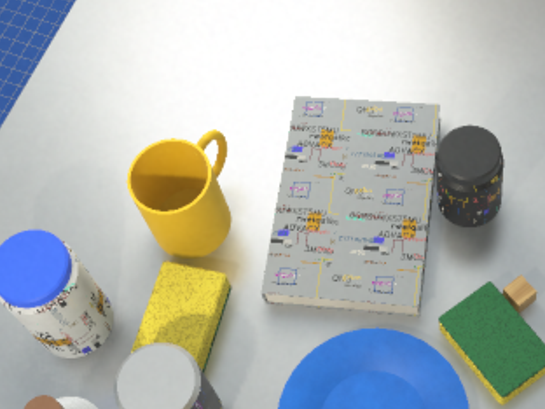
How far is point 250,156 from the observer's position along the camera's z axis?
1191mm

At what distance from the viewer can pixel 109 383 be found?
3.620 feet

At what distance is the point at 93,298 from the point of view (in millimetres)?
1067

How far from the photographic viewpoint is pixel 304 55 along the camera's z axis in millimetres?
1236

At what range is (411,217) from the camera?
110.4cm

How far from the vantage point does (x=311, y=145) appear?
3.788 ft

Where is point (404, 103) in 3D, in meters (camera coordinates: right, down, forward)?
(0.131, -0.100, 1.160)

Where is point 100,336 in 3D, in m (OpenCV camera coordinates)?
(-0.161, 0.124, 1.105)

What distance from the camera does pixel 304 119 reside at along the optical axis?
3.836 feet

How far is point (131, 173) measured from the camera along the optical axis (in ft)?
3.570

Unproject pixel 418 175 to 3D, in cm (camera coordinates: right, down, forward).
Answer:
(14.1, -2.8, 112.2)

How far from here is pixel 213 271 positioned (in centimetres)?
110.5
